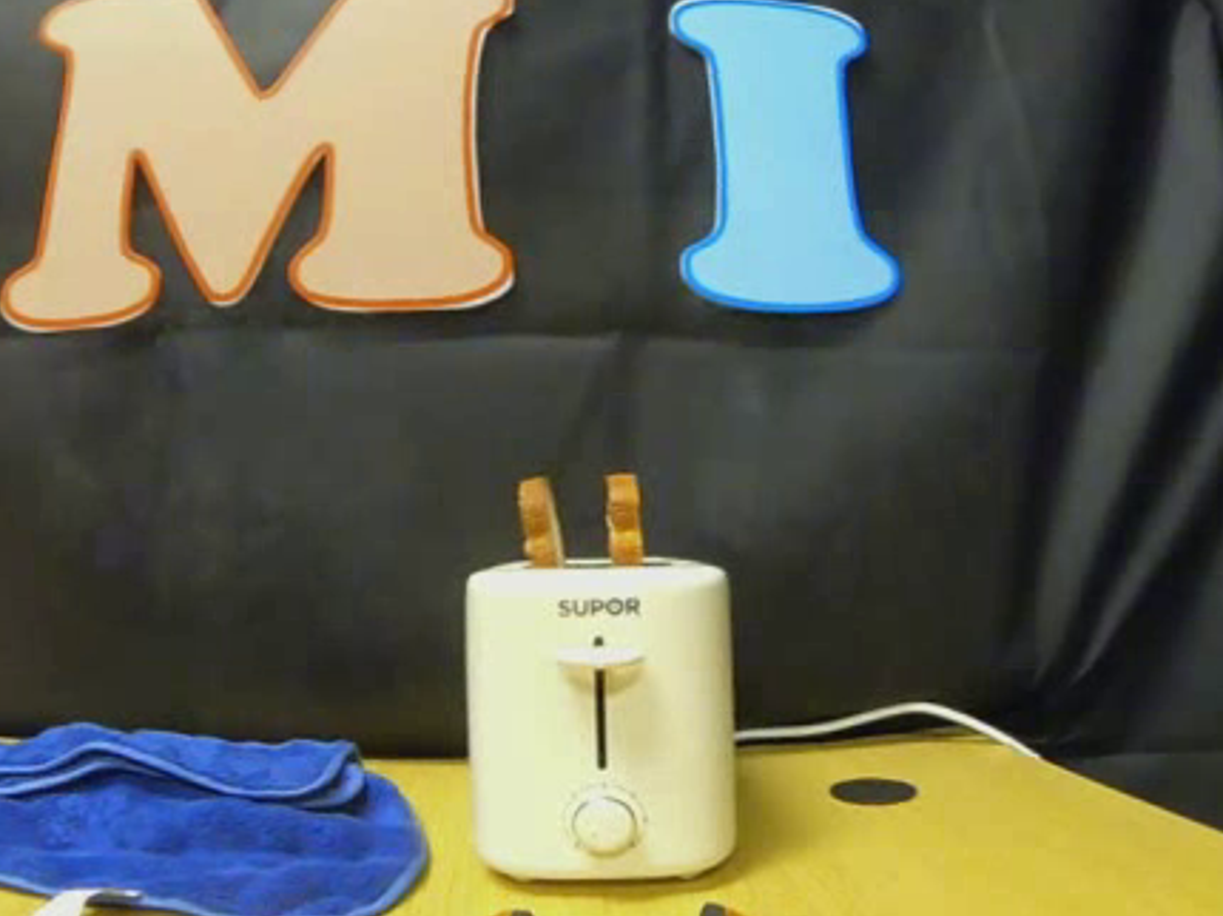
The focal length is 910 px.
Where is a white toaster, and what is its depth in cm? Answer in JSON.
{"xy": [593, 638], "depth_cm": 44.3}
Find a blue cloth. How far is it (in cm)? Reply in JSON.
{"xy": [251, 829], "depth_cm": 46.6}
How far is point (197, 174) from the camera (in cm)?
61.8
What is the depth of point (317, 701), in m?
0.691
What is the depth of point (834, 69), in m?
0.697
